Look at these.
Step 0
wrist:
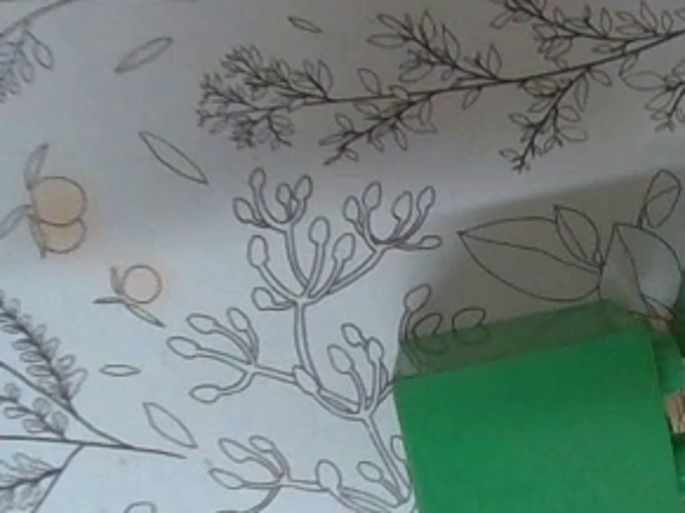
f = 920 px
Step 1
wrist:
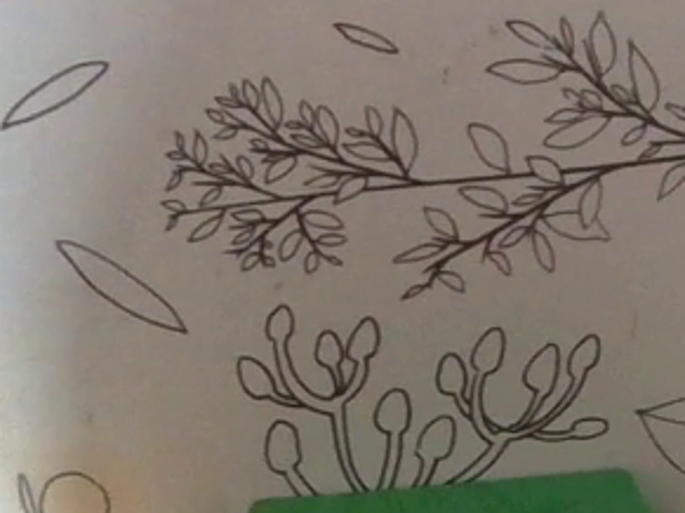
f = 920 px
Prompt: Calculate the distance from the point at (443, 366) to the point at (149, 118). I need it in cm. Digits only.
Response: 3.6

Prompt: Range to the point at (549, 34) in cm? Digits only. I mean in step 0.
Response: 15.7

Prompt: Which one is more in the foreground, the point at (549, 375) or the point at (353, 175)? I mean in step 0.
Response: point at (549, 375)

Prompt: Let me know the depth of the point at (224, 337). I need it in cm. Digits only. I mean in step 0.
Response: 16.7

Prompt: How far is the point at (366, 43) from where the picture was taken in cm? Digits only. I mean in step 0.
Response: 16.1

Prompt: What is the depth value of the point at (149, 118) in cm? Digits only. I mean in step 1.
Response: 8.6

